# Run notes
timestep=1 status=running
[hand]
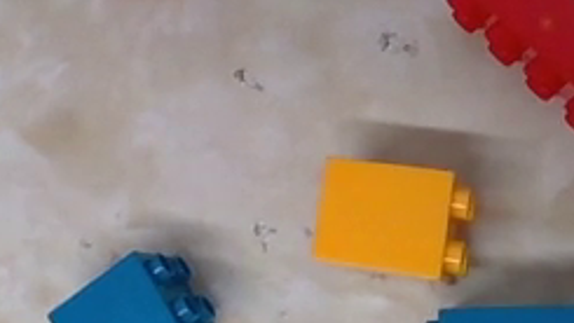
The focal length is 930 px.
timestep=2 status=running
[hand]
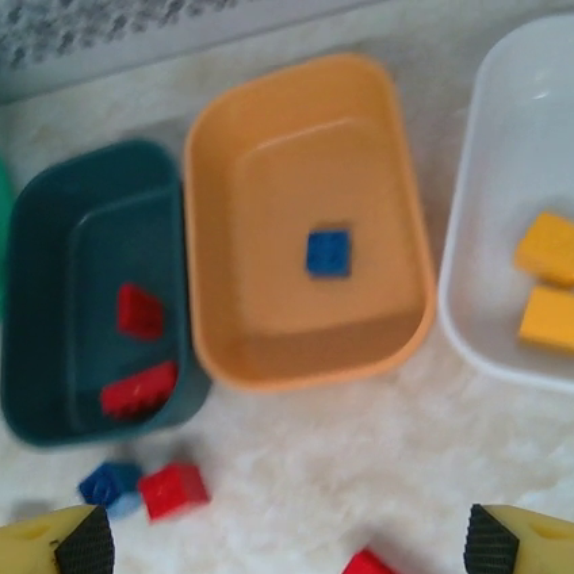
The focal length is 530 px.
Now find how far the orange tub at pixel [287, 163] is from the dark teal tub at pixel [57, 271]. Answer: 0.231 meters.
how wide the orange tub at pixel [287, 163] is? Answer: 0.165 meters.
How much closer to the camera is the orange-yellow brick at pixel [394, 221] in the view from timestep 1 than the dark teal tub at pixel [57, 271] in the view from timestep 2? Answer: 0.217 meters.
